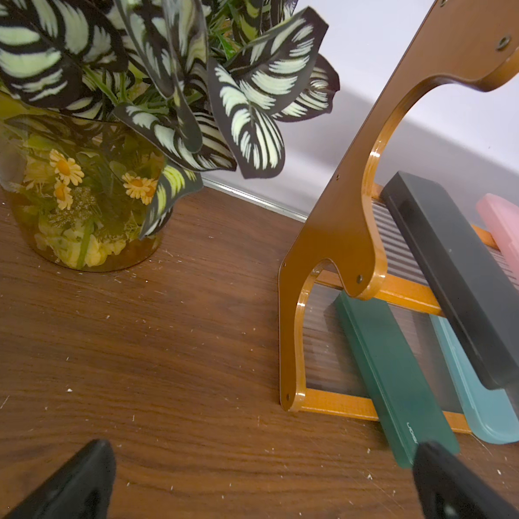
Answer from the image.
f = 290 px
Q1. Sideways, where's the long dark green plastic case at (x=392, y=378) compared to the fingertips? Reply in plain English.
A1. About 132 mm right.

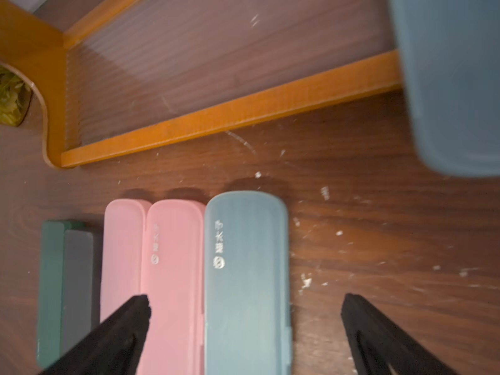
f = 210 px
Q2. Sideways, where's the teal case at (x=246, y=300) compared to the fingertips? Reply in plain English.
A2. About 7 mm right.

